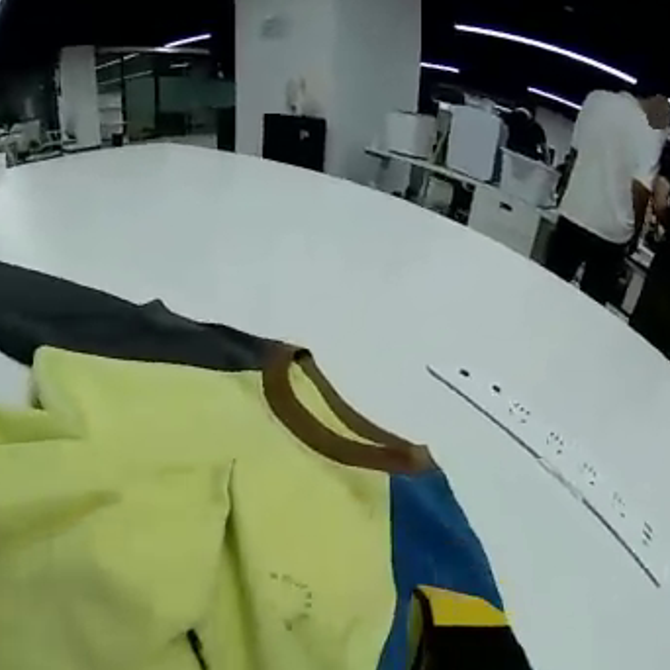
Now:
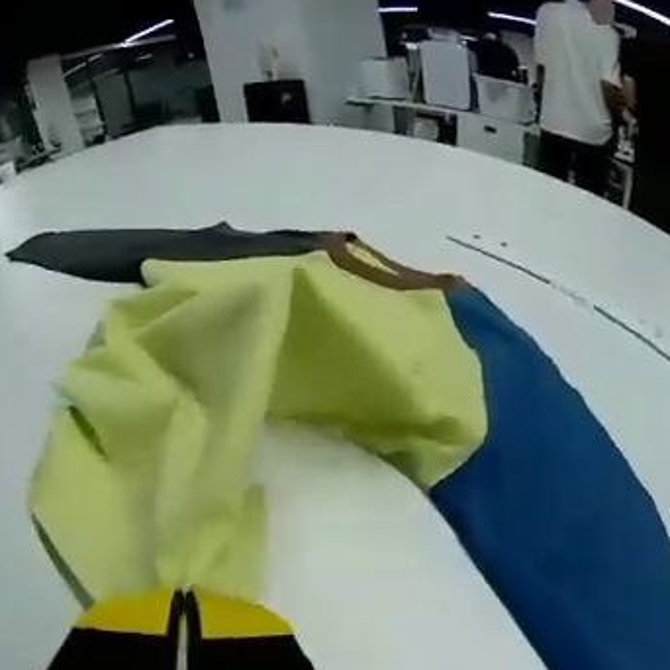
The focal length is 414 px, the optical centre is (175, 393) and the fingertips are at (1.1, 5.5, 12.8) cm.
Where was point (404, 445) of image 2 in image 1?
out of view
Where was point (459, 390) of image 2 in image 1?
[350, 643]
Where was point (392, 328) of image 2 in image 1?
[300, 527]
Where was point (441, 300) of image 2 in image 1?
[384, 487]
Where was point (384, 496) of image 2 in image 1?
out of view
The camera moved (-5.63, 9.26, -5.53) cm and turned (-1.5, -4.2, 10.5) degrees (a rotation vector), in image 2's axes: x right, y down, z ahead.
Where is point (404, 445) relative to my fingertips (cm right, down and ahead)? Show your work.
Same point in image 1: out of view, so can't triangulate
Estimated depth ≈ 17.8 cm
Right of the camera ≈ 11.1 cm
Down from the camera ≈ 2.5 cm
Offset = (right, down, depth) - fingertips = (11.1, 2.5, 17.8) - (1.1, 5.5, 12.8) = (10.0, -3.0, 5.0) cm
Would closing now pinch that exact spot? no
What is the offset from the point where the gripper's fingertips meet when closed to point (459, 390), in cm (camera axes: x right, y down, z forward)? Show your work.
Same point in image 1: (350, 643)
Lens distortion: too large to triangulate
Estimated depth ≈ 18.5 cm
Right of the camera ≈ 15.3 cm
Down from the camera ≈ -0.2 cm
Offset = (right, down, depth) - fingertips = (15.3, -0.2, 18.5) - (1.1, 5.5, 12.8) = (14.2, -5.7, 5.7) cm
Would closing now pinch that exact spot? no
